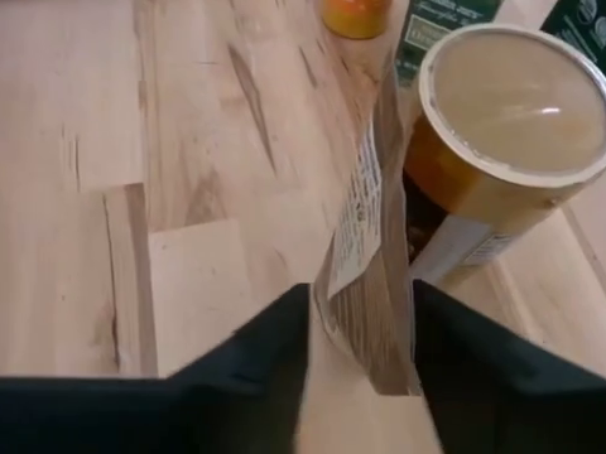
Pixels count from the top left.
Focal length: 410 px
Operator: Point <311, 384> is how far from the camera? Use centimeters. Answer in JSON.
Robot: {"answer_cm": 18.2}
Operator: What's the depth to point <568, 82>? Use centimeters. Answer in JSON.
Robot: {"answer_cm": 11.7}
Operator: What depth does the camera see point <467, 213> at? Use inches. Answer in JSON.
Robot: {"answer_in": 4.6}
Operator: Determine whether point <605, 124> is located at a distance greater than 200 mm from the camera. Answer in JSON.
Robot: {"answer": false}
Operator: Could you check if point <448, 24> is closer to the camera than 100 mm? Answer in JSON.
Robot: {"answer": false}
